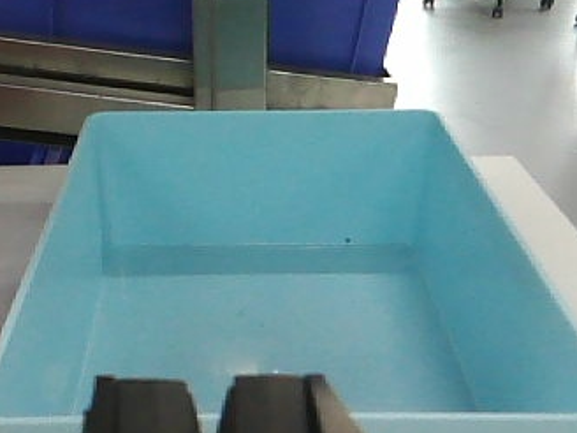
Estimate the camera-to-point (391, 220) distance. Approx. 602 millimetres.
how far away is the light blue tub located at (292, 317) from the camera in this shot Approx. 538 millimetres.
